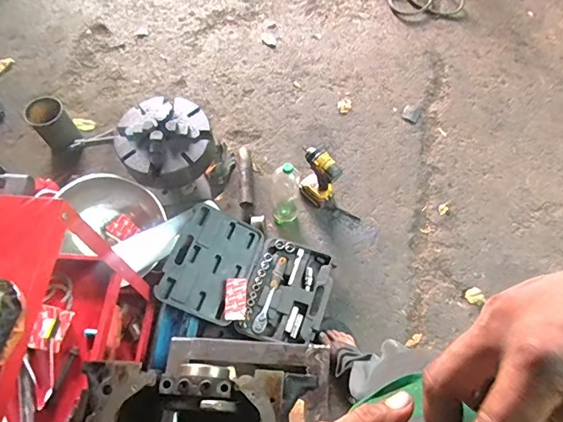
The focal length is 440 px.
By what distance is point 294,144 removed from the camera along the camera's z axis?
5.739 ft

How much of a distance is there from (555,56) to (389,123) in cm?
94.3

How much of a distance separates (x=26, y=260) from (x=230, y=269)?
727 millimetres

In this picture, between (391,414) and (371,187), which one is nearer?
(391,414)

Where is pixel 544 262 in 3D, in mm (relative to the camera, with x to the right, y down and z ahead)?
(946, 186, 1504)

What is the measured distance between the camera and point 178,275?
4.403ft

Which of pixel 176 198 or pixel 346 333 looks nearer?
pixel 346 333

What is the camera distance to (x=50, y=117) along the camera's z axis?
1.557 meters

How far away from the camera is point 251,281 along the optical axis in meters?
1.403

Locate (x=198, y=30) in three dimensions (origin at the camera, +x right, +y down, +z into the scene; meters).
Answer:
(-0.382, -0.835, 2.042)

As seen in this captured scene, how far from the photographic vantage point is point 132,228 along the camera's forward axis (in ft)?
4.915

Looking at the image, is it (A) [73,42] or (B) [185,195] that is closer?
(B) [185,195]

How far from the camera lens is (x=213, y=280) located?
1381 mm

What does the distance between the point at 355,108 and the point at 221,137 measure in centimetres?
58.3

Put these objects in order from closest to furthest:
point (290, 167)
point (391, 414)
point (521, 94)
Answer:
point (391, 414)
point (290, 167)
point (521, 94)

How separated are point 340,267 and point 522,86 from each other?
4.114 ft

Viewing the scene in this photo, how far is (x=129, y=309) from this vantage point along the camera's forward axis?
1343mm

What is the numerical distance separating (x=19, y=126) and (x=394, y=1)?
70.64 inches

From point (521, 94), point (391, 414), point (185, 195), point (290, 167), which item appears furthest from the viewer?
point (521, 94)

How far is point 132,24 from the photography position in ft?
6.695

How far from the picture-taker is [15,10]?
204.1 centimetres

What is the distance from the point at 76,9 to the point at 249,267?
4.990 feet

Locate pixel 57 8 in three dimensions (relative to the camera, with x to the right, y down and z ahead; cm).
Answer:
(-102.6, -93.0, 207.0)
